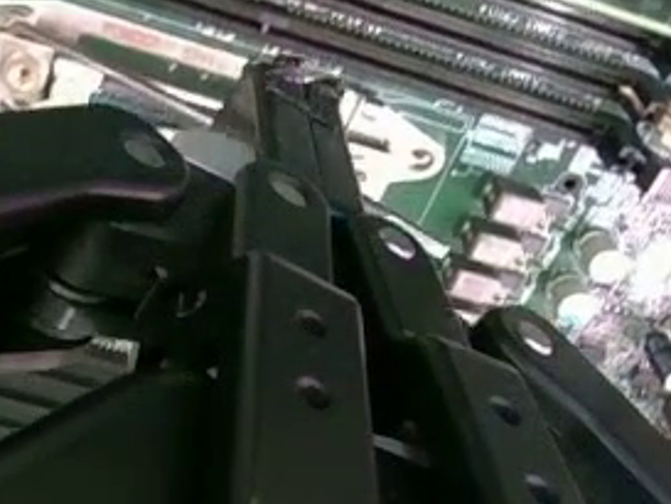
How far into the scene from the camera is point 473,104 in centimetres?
19.3

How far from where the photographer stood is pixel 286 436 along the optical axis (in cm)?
7.7

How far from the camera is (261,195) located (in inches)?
4.51

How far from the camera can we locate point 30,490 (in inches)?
2.73

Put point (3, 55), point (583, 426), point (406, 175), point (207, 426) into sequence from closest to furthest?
point (207, 426)
point (583, 426)
point (3, 55)
point (406, 175)

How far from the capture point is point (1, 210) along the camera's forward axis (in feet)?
0.297

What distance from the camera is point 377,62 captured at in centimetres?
18.7

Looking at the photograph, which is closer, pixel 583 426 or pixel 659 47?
pixel 583 426

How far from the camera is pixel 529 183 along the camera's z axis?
20.9cm

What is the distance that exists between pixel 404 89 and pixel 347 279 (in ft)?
0.273

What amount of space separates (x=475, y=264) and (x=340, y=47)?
5.8cm

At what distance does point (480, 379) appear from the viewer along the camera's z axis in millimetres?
99

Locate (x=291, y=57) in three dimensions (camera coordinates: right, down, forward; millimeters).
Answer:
(-9, -38, 187)

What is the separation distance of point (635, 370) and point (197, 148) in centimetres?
14.9

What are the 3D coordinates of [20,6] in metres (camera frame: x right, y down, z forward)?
(-0.060, -0.047, 0.177)

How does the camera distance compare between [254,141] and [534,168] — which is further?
[534,168]

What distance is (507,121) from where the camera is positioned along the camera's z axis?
0.200 metres

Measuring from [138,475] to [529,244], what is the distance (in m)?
0.153

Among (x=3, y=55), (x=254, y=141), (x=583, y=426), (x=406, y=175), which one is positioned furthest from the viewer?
(x=406, y=175)

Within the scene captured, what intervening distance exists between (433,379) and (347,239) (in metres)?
0.031

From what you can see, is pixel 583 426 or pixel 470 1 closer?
pixel 583 426

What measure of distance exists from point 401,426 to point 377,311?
16 millimetres

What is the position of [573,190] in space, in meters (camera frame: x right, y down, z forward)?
(0.049, -0.013, 0.211)
